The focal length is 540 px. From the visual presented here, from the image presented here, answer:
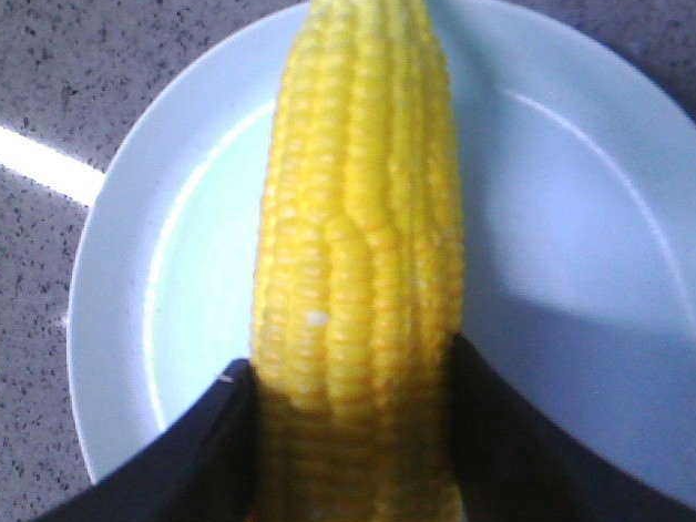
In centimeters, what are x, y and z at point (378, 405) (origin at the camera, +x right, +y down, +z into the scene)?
(0.5, 2.6, 9.8)

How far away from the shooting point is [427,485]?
0.239ft

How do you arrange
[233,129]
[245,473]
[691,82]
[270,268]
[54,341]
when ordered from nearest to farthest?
[245,473], [270,268], [691,82], [233,129], [54,341]

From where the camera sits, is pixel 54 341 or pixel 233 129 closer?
pixel 233 129

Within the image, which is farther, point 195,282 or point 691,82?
point 195,282

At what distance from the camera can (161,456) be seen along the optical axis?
76mm

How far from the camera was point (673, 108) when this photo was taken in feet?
0.374

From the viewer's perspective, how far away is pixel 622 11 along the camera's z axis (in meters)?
0.134

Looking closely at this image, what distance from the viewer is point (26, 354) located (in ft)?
0.678

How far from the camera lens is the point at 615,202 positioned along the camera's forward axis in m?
0.129

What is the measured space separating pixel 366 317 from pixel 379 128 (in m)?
0.037

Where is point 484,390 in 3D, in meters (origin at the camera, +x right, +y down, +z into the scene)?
(0.024, 0.023, 0.096)

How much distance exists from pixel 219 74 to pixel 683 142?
11.8cm

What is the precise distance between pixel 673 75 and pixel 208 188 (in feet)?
0.429

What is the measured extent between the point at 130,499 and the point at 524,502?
0.047 metres

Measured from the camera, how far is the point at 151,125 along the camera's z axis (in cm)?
16.4

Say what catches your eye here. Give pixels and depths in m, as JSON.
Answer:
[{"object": "plate", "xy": [571, 215], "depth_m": 0.133}, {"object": "corn", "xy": [360, 237], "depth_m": 0.104}]

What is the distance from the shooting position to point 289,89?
0.113 meters
